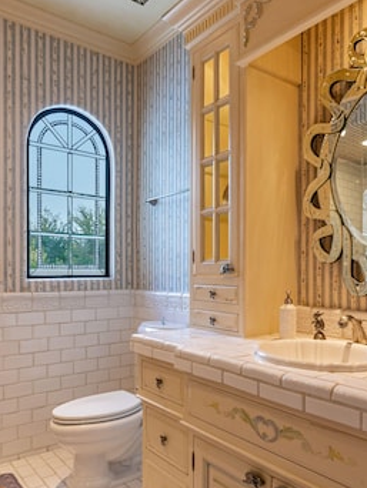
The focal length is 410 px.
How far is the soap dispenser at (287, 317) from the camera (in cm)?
184.0
